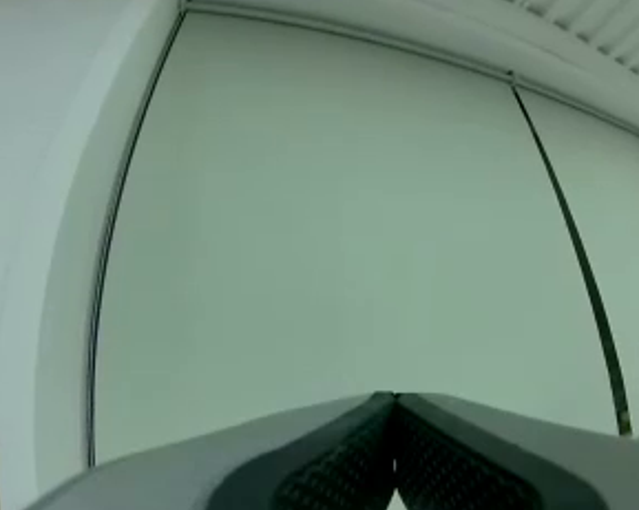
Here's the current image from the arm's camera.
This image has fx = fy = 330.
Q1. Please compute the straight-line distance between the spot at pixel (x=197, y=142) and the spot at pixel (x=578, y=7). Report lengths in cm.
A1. 224.8 centimetres.

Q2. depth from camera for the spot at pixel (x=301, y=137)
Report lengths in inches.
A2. 42.2 inches.

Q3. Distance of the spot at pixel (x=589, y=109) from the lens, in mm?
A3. 1689 millimetres.

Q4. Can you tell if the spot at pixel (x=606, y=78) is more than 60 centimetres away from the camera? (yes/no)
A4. Yes.

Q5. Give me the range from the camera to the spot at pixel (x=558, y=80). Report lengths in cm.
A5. 155.1 centimetres.

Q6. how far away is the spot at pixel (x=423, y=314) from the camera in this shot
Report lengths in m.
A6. 0.937 metres.

